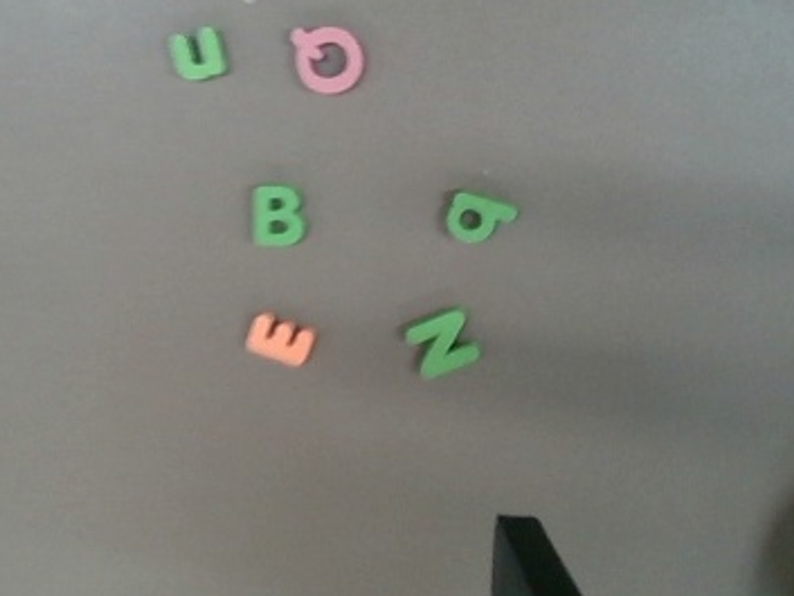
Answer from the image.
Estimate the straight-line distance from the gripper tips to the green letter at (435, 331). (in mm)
305 mm.
